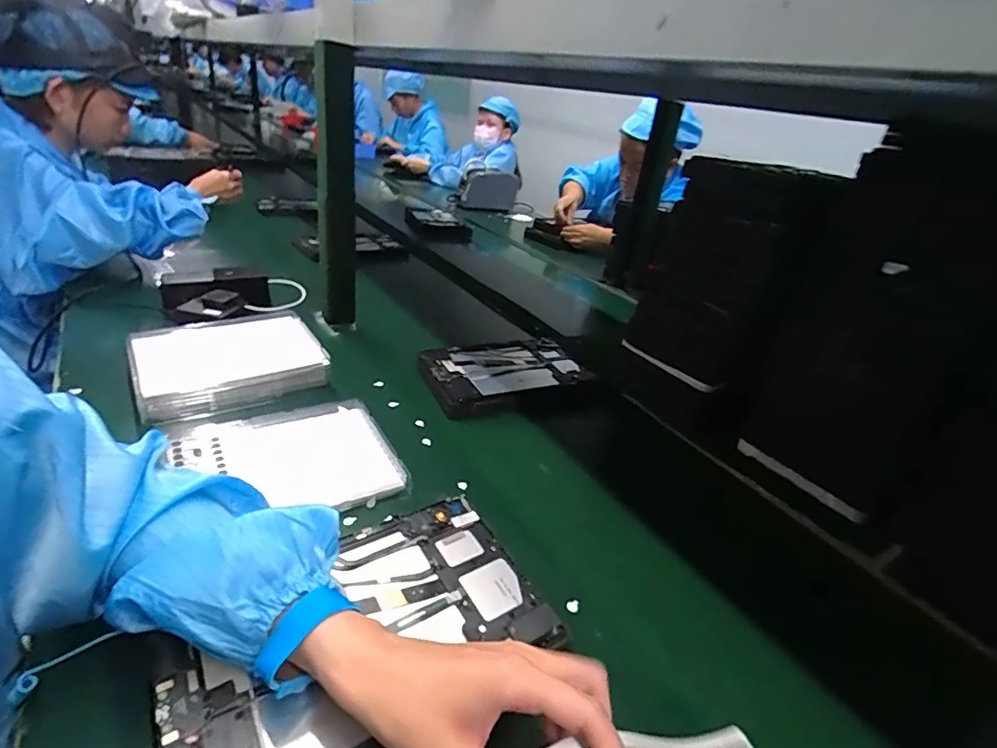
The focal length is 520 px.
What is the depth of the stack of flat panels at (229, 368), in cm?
69.4
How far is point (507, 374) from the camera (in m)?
0.782
